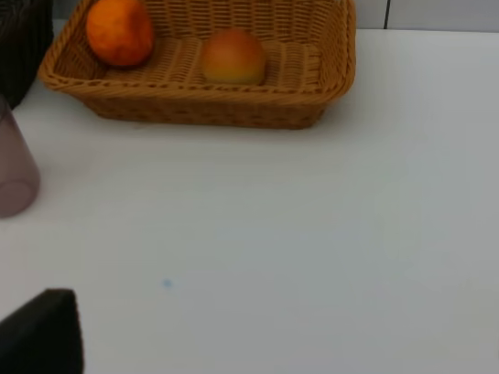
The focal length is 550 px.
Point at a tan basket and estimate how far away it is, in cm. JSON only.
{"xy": [303, 25], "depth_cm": 61.8}
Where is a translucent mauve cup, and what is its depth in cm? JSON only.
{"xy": [10, 176], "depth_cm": 45.8}
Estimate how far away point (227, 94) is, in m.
0.481
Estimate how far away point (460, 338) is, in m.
0.390
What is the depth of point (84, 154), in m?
0.532
